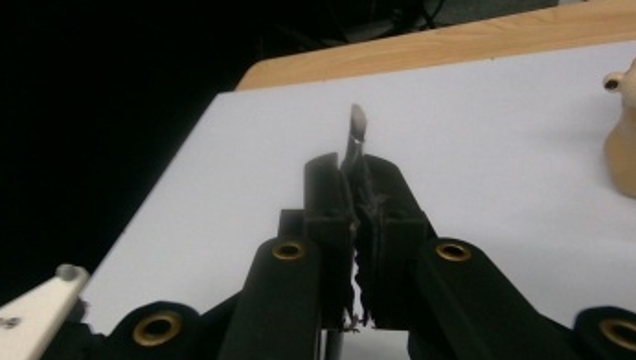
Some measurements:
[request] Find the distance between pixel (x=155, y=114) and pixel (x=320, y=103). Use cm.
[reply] Roughly 77.7cm.
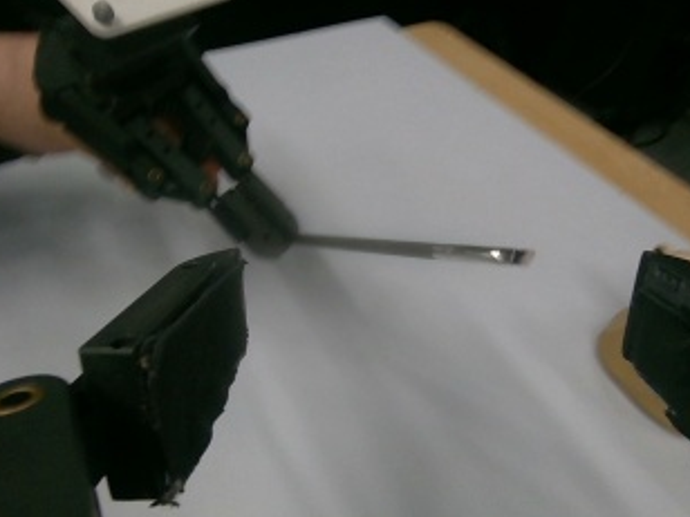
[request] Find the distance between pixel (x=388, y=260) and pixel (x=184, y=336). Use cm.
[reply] Roughly 29.4cm.
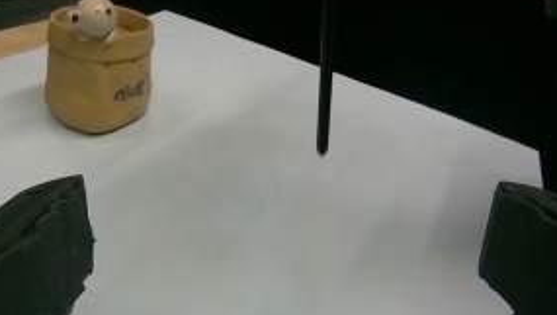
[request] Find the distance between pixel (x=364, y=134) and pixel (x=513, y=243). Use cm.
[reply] Roughly 36.3cm.
